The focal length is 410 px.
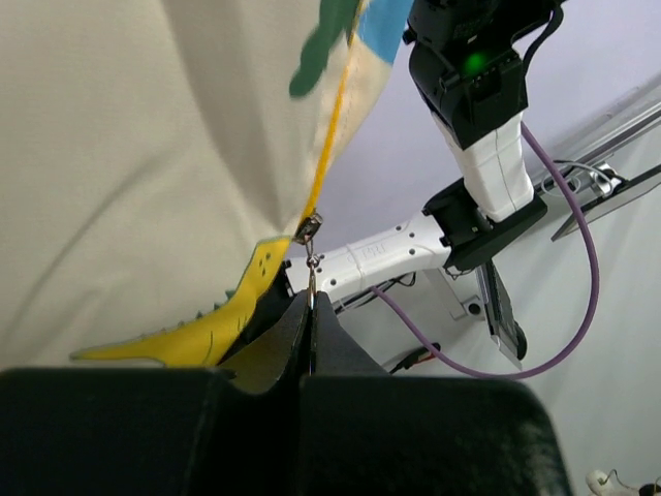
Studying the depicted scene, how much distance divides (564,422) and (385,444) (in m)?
1.638

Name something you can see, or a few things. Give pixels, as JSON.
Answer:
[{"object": "slider", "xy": [307, 224]}]

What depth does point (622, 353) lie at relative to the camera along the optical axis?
1.207 metres

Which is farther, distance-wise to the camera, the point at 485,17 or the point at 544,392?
the point at 544,392

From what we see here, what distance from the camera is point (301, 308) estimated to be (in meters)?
0.123

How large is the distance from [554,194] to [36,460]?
84.8cm

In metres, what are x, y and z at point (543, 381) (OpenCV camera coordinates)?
(0.661, 0.404, 1.232)

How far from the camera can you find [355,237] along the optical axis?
0.789m

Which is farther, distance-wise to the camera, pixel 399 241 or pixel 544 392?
pixel 544 392

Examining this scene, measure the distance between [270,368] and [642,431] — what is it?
187.6 cm

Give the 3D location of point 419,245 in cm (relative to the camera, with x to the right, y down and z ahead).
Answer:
(10.7, -0.6, 47.8)

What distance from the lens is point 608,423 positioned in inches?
54.26

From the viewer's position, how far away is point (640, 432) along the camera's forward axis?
1.437 meters

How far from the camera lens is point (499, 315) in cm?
63.9

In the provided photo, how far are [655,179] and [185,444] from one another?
2.575 feet

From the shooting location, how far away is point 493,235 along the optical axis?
0.462 m

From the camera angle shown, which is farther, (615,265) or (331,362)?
(615,265)

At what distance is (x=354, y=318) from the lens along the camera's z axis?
100.0 centimetres
